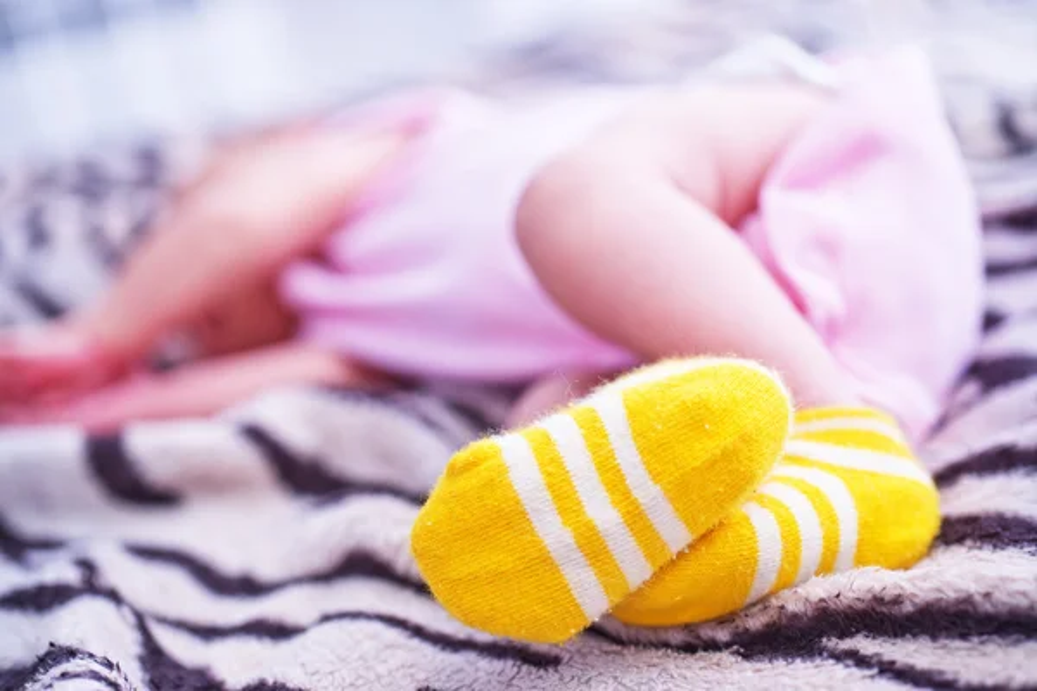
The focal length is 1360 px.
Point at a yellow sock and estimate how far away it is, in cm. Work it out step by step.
Pixel: (595, 496)
Endpoints: (432, 589), (782, 386)
Apparent size = √((782 - 432)² + (589 - 386)²) = 405 px
Physical size ≈ 10.4 cm
Depth = focal length · physical size / apparent size = 1360 · 10.4 / 405 = 34.9 cm
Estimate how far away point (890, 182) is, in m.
0.462
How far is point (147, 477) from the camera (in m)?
0.507
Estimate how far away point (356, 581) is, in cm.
44.4
